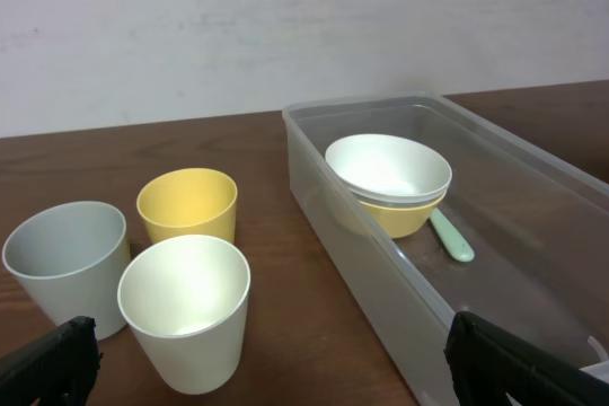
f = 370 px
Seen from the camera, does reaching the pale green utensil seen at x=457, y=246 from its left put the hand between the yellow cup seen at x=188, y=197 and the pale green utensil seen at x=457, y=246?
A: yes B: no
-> A
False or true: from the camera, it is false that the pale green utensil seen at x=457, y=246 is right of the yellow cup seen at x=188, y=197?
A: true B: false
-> B
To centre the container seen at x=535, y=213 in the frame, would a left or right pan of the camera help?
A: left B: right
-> B
